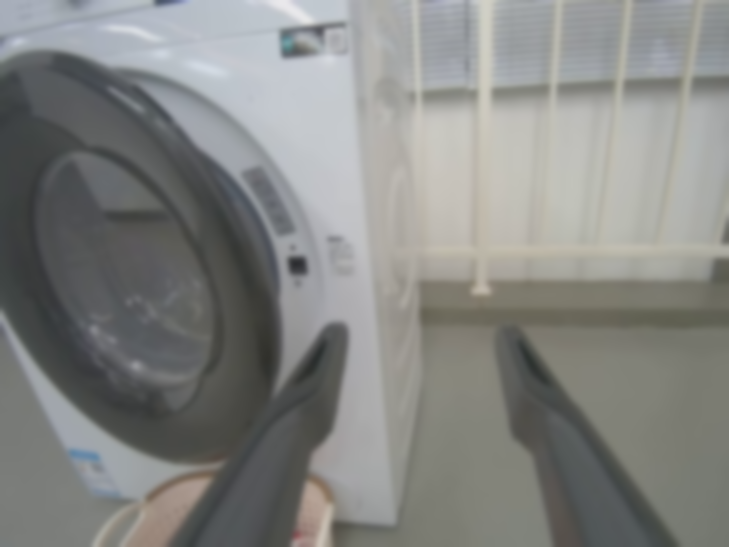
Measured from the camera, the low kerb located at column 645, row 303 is 107 centimetres away.
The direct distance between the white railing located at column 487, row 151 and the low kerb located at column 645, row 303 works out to 69 centimetres.
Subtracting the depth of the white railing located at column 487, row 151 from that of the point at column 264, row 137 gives -65 centimetres.
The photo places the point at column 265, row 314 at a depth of 39 centimetres.
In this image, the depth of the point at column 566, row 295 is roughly 117 centimetres.
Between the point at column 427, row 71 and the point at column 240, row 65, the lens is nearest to the point at column 240, row 65.
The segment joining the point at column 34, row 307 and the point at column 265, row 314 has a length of 38 centimetres.
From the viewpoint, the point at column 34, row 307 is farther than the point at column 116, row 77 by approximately 18 centimetres.
